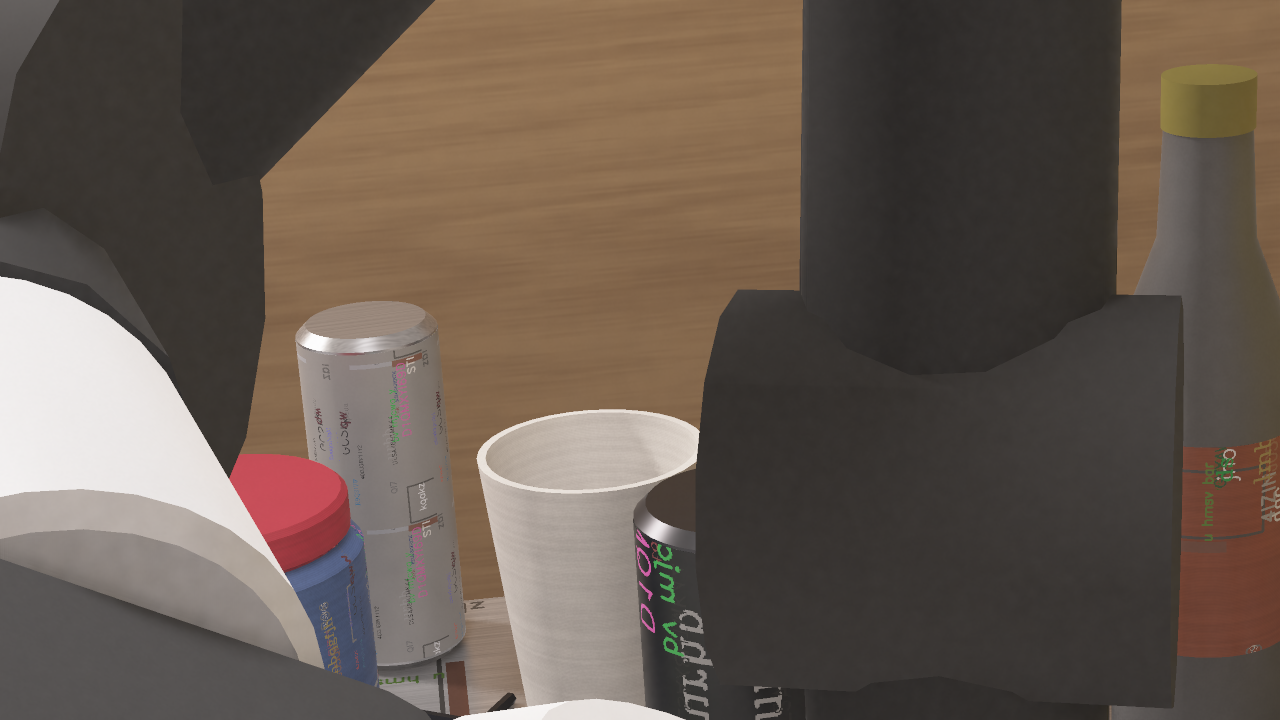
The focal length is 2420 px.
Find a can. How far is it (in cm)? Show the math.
Pixel: (389, 466)
Edges: (363, 302), (403, 668)
Apparent size = sqrt((403 - 363)**2 + (668 - 302)**2) = 368 px
Actual size ~ 14.0 cm
Depth = focal length * actual size / apparent size = 2420 * 14.0 / 368 = 92.1 cm
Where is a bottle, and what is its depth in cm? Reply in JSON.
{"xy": [1221, 398], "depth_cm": 77.6}
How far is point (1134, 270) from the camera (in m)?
1.304
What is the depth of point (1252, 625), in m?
0.804
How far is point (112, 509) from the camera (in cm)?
24.9
